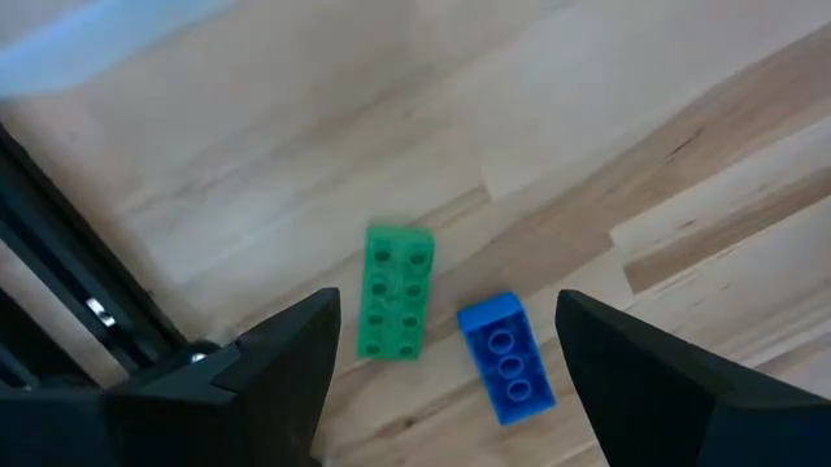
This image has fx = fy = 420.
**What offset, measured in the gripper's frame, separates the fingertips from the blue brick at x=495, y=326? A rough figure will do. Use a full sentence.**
The three-part move needed to put the fingertips on the blue brick is 3 centimetres right, 6 centimetres down and 8 centimetres forward.

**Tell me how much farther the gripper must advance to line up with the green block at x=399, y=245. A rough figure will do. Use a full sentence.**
Measured along the approach axis, the fingertips are short of the green block by 8 centimetres.

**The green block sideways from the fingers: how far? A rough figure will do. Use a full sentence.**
The side-to-side move that centers the gripper on the green block is 2 centimetres left.

